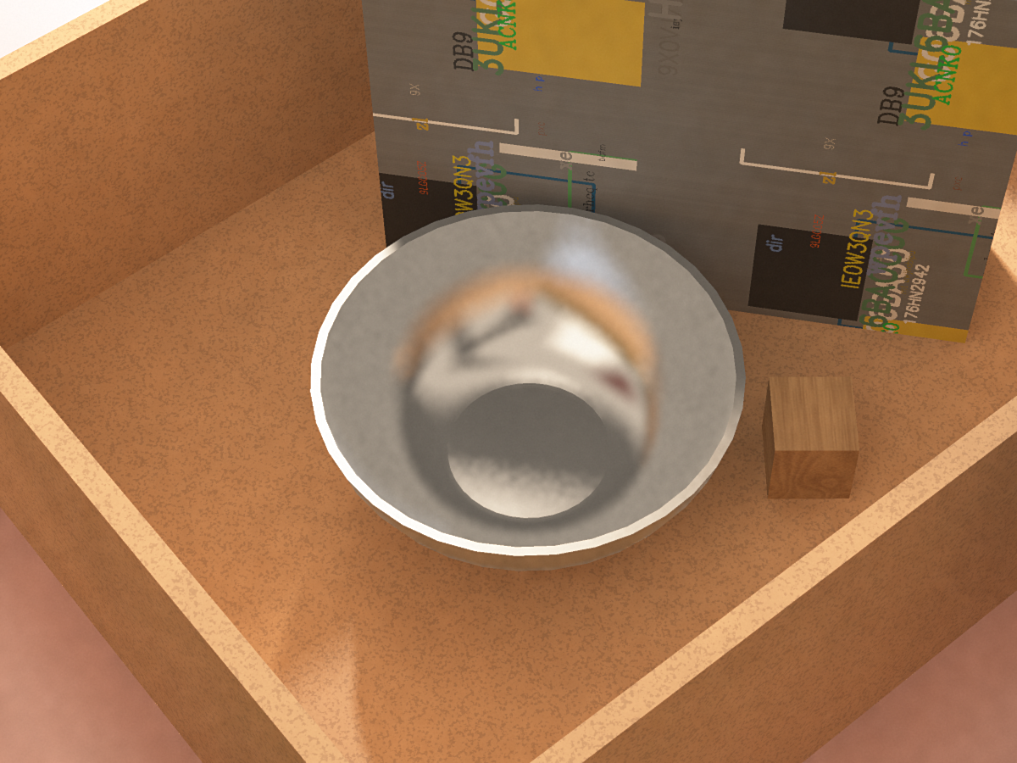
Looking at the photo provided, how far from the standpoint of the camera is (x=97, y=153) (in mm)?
696

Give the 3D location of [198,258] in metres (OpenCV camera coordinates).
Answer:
(-0.113, -0.045, 0.753)

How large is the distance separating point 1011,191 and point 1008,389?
0.09 metres

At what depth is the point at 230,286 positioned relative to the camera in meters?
0.75

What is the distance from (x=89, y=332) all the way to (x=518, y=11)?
0.20 metres

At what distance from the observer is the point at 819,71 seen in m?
0.63

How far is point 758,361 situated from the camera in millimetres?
722

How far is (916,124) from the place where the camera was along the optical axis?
0.64 metres

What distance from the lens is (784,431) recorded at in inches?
26.37

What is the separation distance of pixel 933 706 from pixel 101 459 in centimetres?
28.6

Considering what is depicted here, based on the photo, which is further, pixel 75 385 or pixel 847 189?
pixel 75 385

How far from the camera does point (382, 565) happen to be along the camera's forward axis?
26.62 inches

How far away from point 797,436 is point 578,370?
8.5cm

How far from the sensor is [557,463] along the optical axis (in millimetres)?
694

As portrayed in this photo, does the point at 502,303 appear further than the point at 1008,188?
No

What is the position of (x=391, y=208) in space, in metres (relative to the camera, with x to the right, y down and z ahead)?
(-0.041, -0.060, 0.725)

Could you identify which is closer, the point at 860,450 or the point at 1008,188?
the point at 860,450
